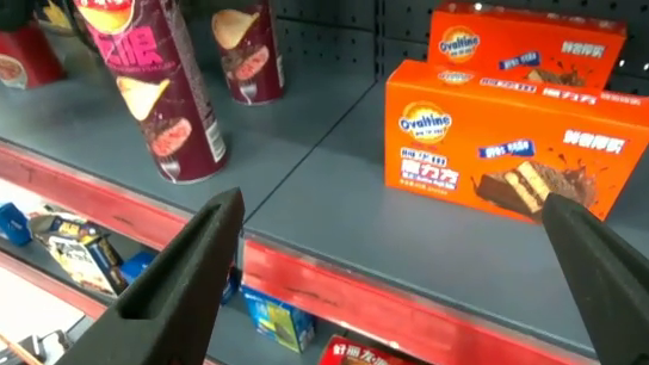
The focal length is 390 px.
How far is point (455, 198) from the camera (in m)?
0.338
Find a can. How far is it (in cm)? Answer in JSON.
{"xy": [137, 28], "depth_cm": 27.0}
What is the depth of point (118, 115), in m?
0.452
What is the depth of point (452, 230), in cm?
31.9
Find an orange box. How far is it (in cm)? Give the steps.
Pixel: (498, 142)
Opposite edges: (386, 127), (633, 166)
Apparent size = sqrt((633 - 386)**2 + (166 - 127)**2) = 250 px
True size ~ 17.7 cm
Distance from the camera = focal length * true size / apparent size = 390 * 17.7 / 250 = 27.6 cm
